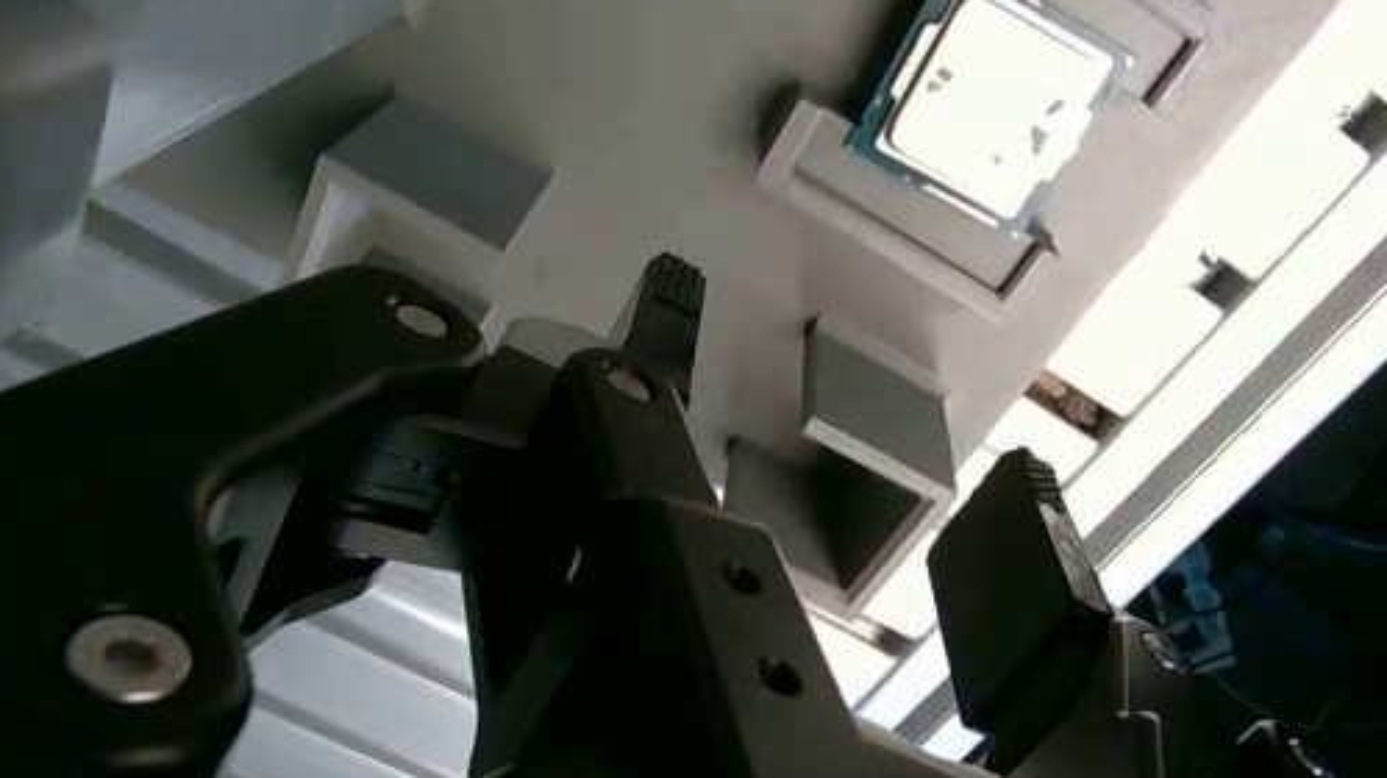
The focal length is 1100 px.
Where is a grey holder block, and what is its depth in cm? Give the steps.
Pixel: (807, 168)
Edges: (776, 137), (1024, 286)
Size in pixels = √((1024 − 776)² + (286 − 137)²) = 289 px
Physical size ≈ 5.5 cm
Distance = focal length × physical size / size in pixels = 1100 × 5.5 / 289 = 20.9 cm
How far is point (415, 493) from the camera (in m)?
0.110
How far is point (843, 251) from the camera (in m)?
0.224
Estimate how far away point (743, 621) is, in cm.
8.6
